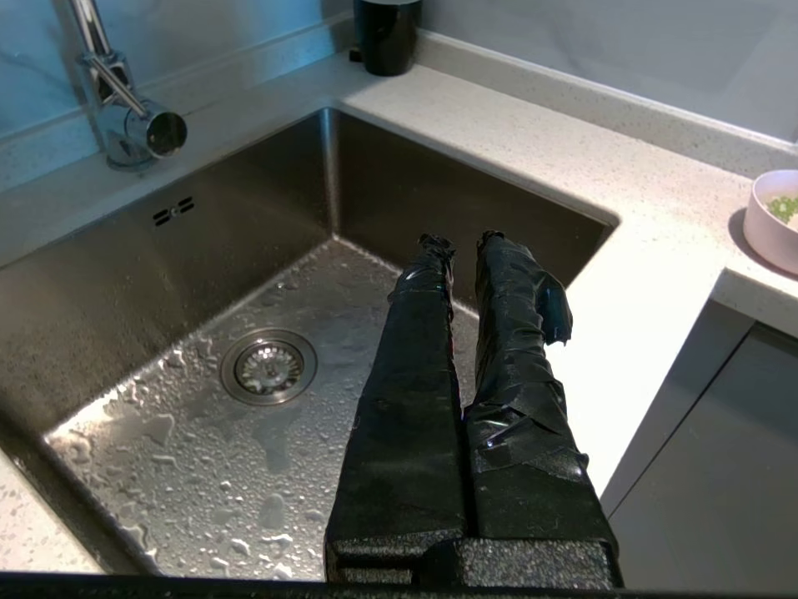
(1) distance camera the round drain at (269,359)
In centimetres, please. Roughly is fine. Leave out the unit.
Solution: 66
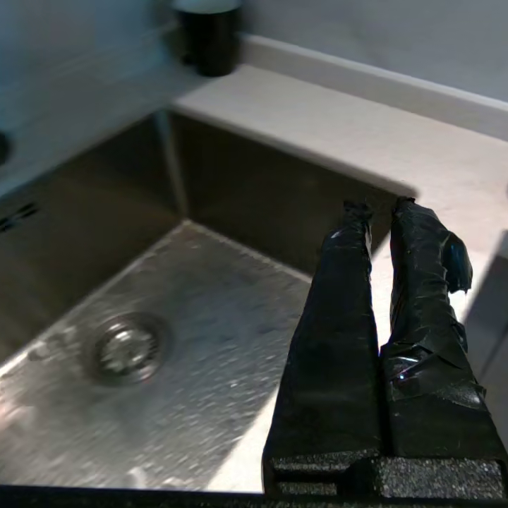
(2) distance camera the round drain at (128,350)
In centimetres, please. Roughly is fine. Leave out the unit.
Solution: 60
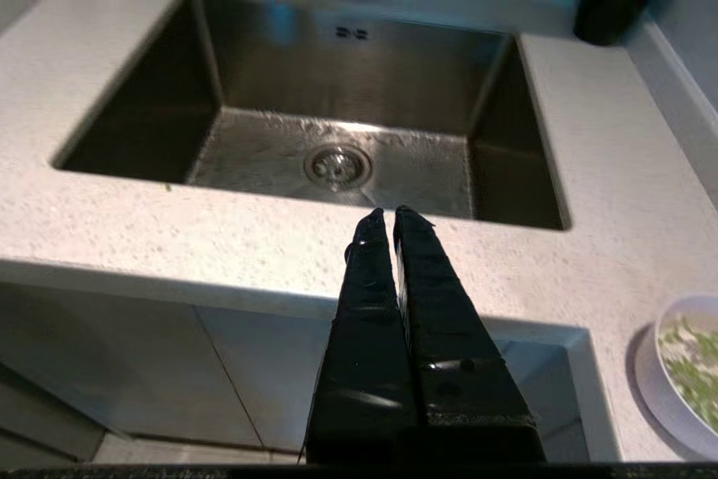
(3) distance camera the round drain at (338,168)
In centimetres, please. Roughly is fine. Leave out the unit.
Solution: 71
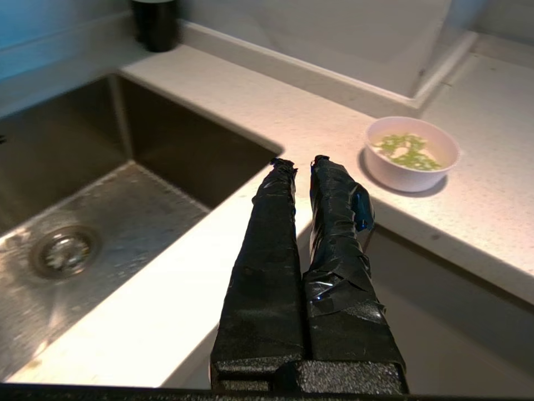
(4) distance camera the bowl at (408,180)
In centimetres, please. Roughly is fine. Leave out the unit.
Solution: 44
